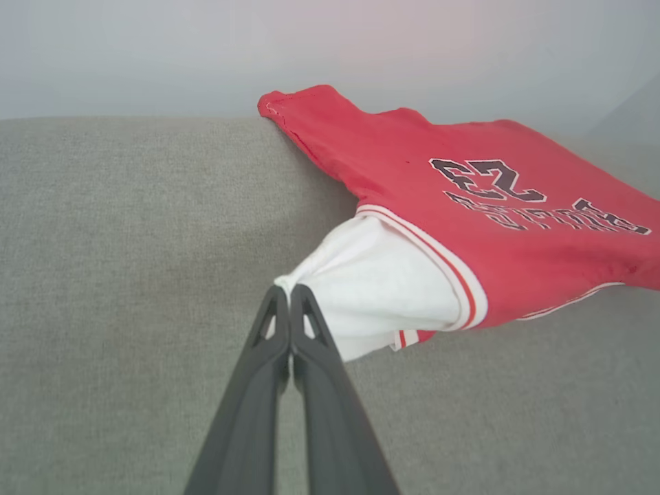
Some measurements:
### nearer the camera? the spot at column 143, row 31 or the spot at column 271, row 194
The spot at column 271, row 194.

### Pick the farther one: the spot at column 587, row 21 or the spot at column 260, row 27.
The spot at column 587, row 21.

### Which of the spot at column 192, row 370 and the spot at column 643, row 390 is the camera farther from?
The spot at column 643, row 390.

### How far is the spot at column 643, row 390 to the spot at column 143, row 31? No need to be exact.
55 cm.

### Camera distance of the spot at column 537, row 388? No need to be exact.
25 cm.

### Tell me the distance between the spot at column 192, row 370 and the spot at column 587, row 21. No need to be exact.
58 cm.

